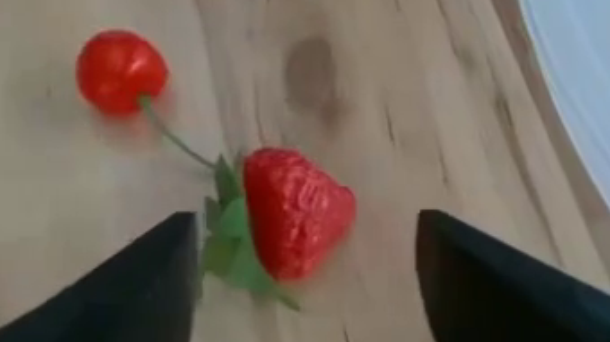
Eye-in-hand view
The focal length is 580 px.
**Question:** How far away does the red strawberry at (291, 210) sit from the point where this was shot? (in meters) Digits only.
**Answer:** 0.136

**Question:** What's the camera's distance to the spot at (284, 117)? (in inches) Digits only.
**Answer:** 7.1

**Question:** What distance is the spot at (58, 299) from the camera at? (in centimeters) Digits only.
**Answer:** 6.9

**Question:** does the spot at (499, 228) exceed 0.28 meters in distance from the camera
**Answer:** no

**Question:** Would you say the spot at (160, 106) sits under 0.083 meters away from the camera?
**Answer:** no

